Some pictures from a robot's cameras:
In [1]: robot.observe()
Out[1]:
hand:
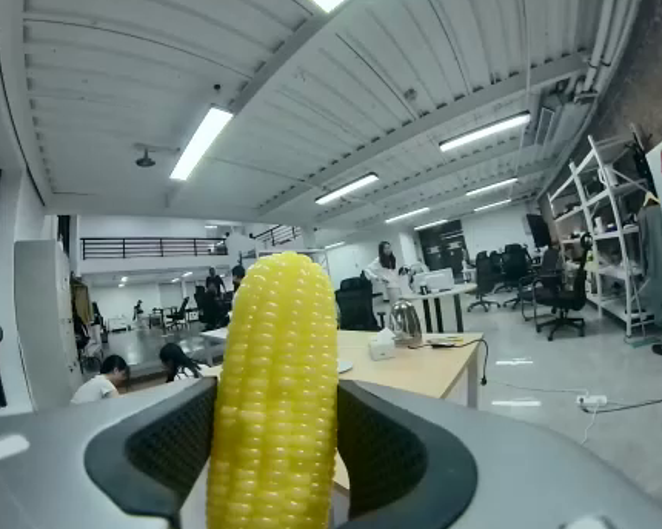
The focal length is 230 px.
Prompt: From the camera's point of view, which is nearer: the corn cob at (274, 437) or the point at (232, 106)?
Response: corn cob at (274, 437)

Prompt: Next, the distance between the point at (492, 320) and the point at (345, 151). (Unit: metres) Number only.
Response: 3.49

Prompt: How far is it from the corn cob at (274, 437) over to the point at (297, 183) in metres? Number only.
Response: 4.03

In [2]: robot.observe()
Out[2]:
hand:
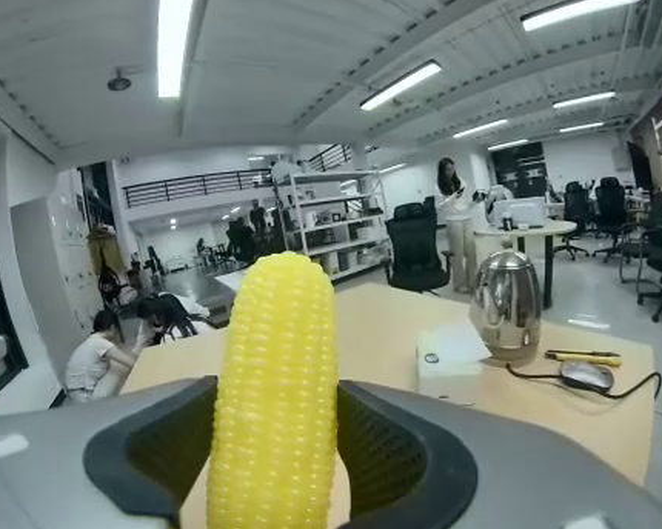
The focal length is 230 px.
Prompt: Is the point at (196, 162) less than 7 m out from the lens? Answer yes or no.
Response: yes

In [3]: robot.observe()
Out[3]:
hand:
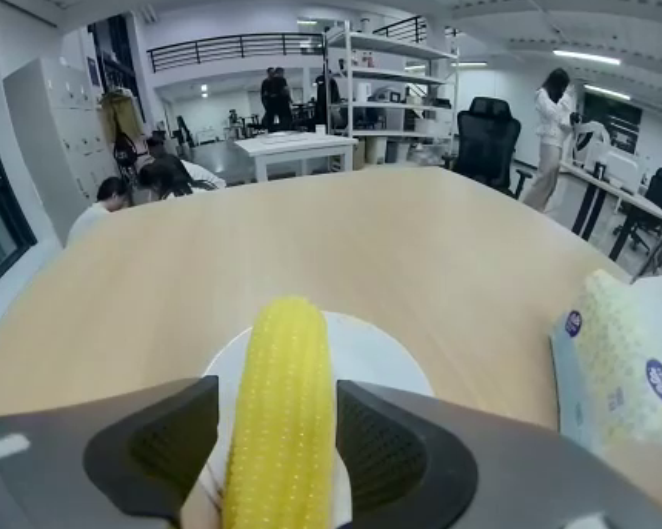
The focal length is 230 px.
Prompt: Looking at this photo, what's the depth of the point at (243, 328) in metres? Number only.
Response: 0.19

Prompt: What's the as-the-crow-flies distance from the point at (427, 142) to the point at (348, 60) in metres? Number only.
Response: 1.81

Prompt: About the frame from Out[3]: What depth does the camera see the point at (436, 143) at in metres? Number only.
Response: 3.35

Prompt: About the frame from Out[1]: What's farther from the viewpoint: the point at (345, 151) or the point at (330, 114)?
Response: point at (345, 151)

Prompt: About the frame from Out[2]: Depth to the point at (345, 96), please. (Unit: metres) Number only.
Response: 2.68

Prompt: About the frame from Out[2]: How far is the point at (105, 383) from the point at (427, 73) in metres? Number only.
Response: 3.97

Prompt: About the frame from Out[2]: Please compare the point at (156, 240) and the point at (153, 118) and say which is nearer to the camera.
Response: point at (153, 118)

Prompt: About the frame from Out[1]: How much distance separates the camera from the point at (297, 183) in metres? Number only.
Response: 3.80

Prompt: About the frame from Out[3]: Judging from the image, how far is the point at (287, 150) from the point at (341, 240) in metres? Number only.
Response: 0.94

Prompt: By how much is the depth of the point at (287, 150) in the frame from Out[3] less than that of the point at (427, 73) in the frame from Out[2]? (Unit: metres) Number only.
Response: 0.99

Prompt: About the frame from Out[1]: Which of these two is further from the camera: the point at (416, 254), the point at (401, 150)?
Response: point at (416, 254)

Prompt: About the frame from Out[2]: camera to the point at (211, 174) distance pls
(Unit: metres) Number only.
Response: 4.32

